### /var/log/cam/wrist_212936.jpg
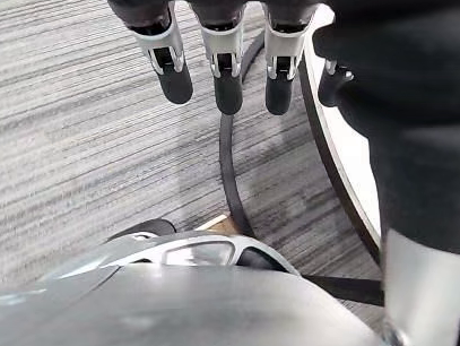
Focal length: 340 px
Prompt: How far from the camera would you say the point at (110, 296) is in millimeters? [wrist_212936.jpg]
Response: 144 millimetres

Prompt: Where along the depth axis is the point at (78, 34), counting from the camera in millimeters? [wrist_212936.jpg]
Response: 655 millimetres

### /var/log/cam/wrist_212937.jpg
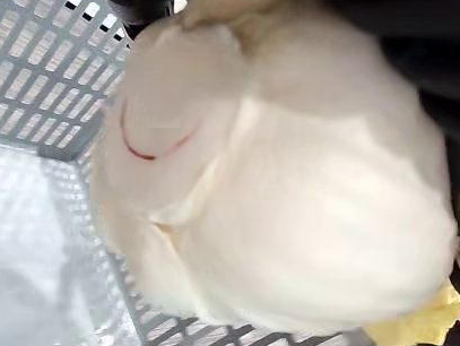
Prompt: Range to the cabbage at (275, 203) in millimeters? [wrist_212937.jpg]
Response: 65 millimetres

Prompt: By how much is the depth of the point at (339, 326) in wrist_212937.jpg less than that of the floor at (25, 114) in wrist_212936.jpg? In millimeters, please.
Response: 525 millimetres

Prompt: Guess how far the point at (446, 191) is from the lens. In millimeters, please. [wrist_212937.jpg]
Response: 67 millimetres

